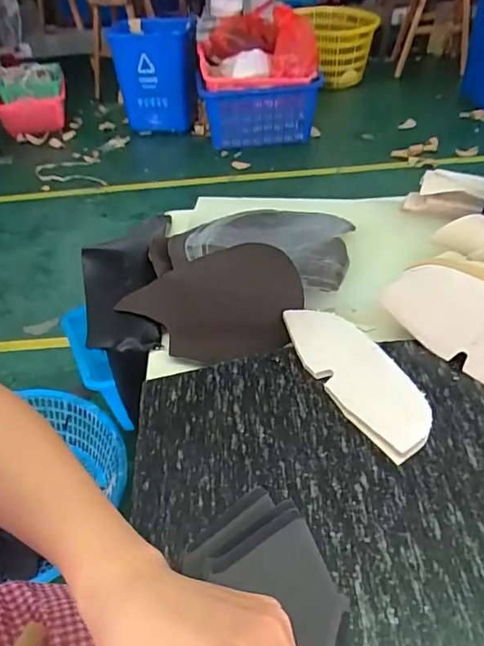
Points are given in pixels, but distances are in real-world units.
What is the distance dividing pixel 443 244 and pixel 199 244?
0.762 ft

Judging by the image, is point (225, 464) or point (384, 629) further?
point (225, 464)

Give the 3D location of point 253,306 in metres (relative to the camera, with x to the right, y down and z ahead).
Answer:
(0.010, -0.009, 0.467)

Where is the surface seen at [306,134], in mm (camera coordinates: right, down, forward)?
(322, -915, 2819)

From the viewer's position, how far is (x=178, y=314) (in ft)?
1.54

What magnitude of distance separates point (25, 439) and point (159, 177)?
8.045ft

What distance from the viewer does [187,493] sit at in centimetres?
32.2

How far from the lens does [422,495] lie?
0.32 m

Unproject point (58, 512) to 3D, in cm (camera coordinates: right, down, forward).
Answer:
(-10.3, 10.8, 26.5)

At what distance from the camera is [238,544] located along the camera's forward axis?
0.904 feet

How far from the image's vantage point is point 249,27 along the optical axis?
2.48 m

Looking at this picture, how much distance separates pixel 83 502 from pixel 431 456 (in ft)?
0.76

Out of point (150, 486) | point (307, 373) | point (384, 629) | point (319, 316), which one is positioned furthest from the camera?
point (319, 316)

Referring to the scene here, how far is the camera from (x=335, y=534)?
0.29 metres

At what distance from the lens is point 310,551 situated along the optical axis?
0.871 ft

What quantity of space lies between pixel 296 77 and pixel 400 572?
8.723 feet

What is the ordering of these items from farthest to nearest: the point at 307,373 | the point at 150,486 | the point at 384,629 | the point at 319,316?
the point at 319,316 → the point at 307,373 → the point at 150,486 → the point at 384,629

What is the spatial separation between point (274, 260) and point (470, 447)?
239 millimetres

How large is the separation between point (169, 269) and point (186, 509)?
25.7 cm

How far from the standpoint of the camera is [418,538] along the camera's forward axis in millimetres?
292

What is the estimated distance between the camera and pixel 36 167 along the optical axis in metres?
2.67

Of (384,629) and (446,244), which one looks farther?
(446,244)
